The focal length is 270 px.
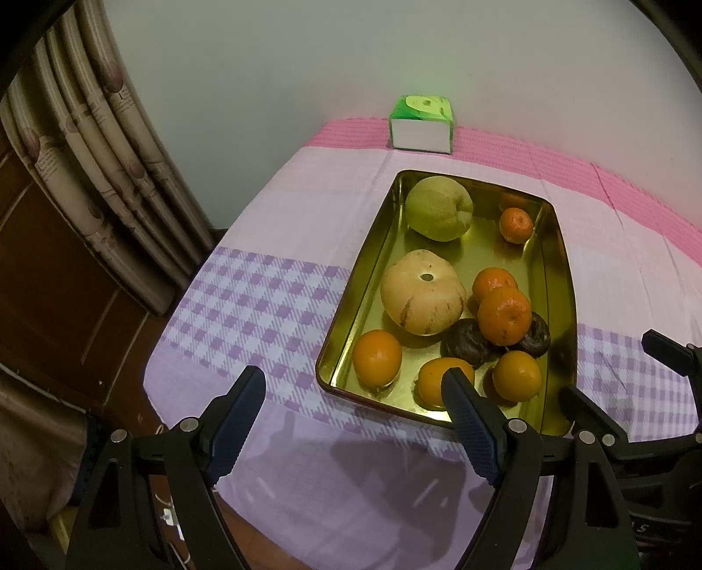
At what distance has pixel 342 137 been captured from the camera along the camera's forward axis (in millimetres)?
429

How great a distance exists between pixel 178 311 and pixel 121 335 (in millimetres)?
982

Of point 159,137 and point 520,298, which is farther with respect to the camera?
point 159,137

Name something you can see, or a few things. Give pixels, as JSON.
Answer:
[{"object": "plain wall", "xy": [395, 53]}]

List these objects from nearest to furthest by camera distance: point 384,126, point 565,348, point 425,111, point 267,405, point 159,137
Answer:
1. point 565,348
2. point 267,405
3. point 425,111
4. point 384,126
5. point 159,137

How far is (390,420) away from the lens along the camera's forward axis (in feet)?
0.596

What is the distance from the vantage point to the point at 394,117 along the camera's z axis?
0.334 m

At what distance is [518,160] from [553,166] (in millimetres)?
72

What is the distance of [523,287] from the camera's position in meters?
0.222

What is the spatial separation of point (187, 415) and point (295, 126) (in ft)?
1.981

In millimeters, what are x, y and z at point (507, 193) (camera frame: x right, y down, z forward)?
(162, -108, 233)

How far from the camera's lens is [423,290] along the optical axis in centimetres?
17.9

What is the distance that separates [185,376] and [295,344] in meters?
0.121

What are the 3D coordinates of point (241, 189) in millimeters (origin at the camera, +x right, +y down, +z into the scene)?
(-357, -347, 773)

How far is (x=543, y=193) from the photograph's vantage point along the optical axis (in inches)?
11.46

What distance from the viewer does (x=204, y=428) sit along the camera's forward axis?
0.068 meters

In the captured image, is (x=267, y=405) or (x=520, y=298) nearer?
(x=520, y=298)

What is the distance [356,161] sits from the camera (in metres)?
0.372
